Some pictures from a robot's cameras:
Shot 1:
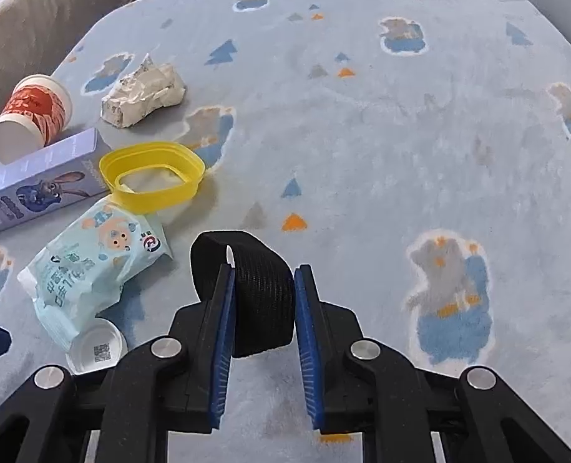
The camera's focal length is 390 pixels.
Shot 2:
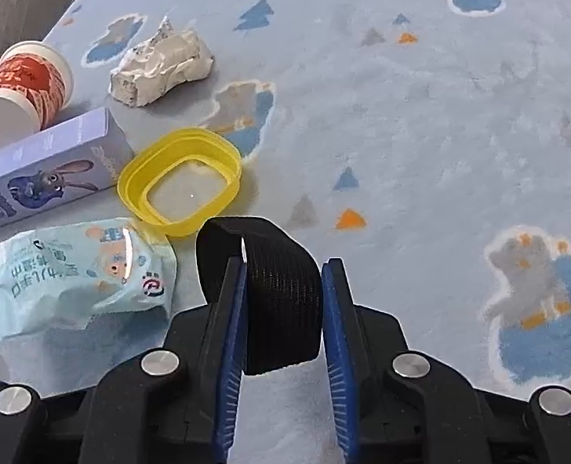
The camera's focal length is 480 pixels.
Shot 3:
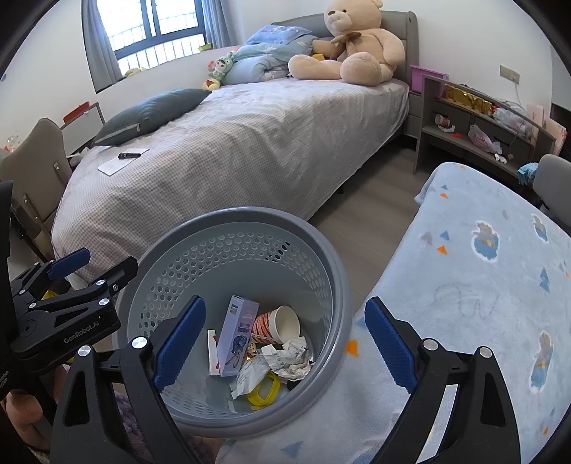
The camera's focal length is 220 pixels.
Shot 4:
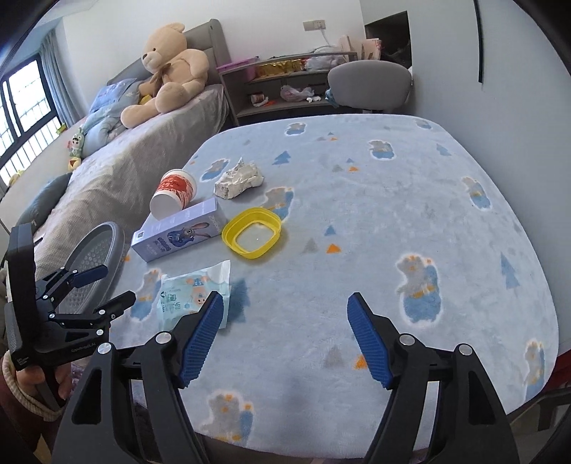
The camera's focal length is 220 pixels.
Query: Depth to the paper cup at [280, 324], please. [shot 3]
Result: Close to 34.8 cm.
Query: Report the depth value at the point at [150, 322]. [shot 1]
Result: 22.1 cm or so.
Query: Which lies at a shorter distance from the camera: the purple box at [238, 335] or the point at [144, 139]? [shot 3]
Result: Pretty sure it's the purple box at [238, 335].
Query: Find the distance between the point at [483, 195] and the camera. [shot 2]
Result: The point at [483, 195] sits about 25.2 cm away.
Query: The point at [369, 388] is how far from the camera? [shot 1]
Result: About 7.4 cm from the camera.
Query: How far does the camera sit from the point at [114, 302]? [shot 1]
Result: About 22.1 cm from the camera.
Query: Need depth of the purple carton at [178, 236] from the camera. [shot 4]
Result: 28.4 cm from the camera.
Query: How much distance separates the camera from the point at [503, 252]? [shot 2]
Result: Around 23.0 cm.
